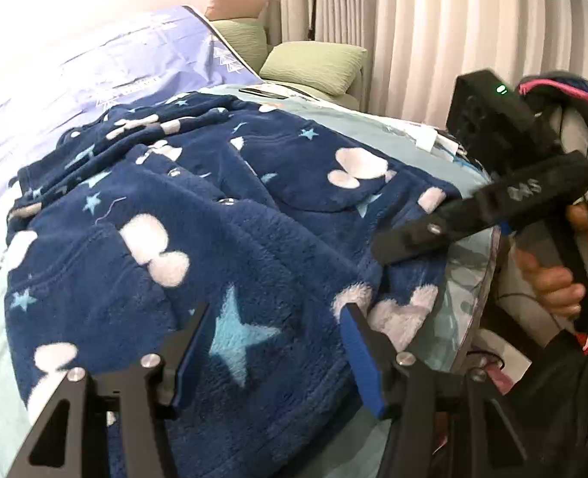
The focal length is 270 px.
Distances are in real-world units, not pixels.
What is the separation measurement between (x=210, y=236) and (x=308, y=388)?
0.359ft

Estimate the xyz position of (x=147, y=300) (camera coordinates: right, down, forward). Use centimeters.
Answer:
(-8.4, 3.6, 13.4)

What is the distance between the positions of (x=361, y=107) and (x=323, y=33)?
1.550 feet

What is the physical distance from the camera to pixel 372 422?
0.383 ft

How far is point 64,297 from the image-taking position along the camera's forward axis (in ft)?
0.40

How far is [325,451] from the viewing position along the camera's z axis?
0.11 metres

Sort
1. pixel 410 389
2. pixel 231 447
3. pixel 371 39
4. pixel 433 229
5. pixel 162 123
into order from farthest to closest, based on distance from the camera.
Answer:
pixel 371 39 → pixel 162 123 → pixel 433 229 → pixel 231 447 → pixel 410 389

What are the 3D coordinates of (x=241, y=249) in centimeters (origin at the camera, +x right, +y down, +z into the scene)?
(-3.2, 0.6, 15.8)

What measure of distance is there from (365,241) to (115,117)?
1.427 feet

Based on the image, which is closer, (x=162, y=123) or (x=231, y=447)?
(x=231, y=447)

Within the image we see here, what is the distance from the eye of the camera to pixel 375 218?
189mm

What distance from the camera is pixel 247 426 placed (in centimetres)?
10.3

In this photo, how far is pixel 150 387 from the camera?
6.0 centimetres

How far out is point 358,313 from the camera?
10.9 cm

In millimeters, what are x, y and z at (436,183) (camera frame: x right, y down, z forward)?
(134, -52, 221)

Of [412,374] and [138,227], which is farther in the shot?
[138,227]

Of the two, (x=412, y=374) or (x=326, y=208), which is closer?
(x=412, y=374)

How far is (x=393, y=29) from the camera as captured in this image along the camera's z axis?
0.89 m

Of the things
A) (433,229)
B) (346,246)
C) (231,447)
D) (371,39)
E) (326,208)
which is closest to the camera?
(231,447)

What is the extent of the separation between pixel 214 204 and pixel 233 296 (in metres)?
0.07

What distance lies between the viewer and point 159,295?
13.8 centimetres

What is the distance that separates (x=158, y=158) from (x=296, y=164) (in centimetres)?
14.4

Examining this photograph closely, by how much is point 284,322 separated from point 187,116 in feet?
1.13
